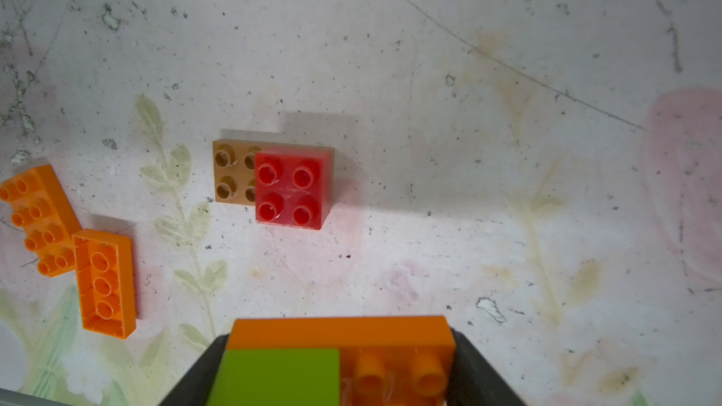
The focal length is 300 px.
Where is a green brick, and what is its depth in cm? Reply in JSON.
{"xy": [275, 390], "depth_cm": 7.3}
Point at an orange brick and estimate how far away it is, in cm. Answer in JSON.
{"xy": [104, 250], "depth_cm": 18.4}
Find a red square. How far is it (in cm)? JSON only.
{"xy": [293, 170], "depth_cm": 13.3}
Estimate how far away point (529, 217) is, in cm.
15.0
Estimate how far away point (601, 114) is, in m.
0.134
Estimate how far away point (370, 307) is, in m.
0.175
